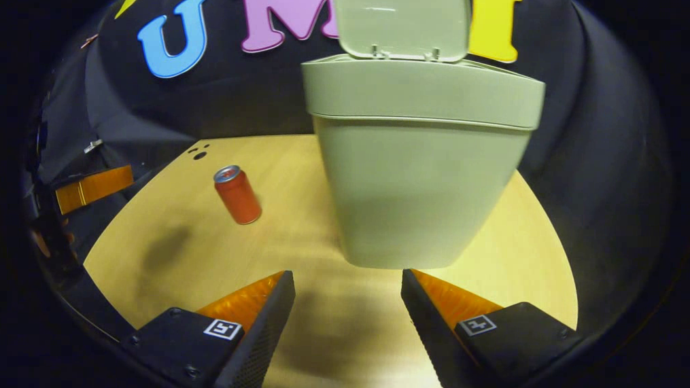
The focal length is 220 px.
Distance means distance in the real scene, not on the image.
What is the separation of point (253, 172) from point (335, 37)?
1.427ft

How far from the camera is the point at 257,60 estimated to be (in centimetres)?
42.5

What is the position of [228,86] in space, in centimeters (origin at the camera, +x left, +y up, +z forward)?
(34.2, 35.1, 49.9)

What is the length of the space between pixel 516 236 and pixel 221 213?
23.66 inches

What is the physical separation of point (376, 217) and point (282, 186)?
0.319 meters

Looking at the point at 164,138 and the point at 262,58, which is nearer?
the point at 262,58

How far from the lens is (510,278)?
0.249 metres

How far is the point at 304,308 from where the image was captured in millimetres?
263

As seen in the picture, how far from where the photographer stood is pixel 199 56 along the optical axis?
38.3cm

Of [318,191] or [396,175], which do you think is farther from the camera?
[318,191]

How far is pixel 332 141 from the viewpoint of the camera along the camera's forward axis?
169mm

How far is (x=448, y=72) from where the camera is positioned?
10.8 centimetres

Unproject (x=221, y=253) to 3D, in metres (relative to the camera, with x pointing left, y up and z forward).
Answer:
(0.224, -0.125, 0.342)

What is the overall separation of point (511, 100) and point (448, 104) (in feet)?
0.181

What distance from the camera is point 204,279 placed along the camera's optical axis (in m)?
0.294

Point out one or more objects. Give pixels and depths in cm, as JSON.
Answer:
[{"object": "pale green bin", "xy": [419, 156], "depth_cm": 16.2}, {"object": "red pop can", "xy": [237, 194], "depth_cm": 35.1}]

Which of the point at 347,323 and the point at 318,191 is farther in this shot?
the point at 318,191

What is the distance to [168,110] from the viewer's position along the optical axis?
544 millimetres
